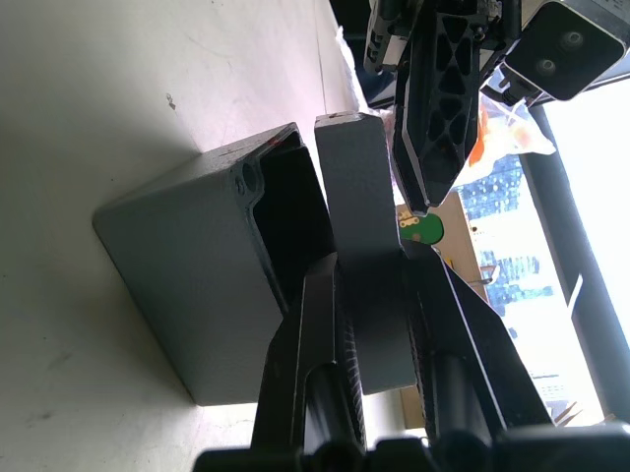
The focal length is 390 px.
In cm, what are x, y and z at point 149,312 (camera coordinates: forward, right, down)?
(10.9, -4.7, 2.2)

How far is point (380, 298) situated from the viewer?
0.297 feet

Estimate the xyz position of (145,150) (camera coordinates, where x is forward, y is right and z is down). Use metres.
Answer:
(0.123, -0.055, -0.027)

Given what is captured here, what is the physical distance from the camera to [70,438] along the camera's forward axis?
8.3 cm

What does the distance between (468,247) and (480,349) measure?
38.0 cm

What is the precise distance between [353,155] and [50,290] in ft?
0.241

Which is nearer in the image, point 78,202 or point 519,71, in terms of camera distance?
point 78,202

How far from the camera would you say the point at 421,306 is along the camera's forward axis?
0.226 ft

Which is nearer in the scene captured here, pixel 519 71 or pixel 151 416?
pixel 151 416

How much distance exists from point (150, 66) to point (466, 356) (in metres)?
0.135

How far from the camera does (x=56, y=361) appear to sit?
0.083 meters

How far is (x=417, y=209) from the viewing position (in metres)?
0.142

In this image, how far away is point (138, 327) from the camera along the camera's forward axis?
0.353 ft

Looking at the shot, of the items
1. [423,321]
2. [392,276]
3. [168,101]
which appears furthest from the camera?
[168,101]

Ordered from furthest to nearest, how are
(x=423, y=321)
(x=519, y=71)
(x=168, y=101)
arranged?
(x=519, y=71) → (x=168, y=101) → (x=423, y=321)

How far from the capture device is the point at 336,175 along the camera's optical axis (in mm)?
85

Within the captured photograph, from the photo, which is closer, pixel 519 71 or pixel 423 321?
pixel 423 321

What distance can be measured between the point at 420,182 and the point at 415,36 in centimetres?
5.6

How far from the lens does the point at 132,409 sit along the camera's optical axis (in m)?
0.100

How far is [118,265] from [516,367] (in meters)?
0.096

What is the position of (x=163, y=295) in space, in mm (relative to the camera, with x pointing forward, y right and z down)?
(106, -42, 17)

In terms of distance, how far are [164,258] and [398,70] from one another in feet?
0.411

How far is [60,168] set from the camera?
93 mm
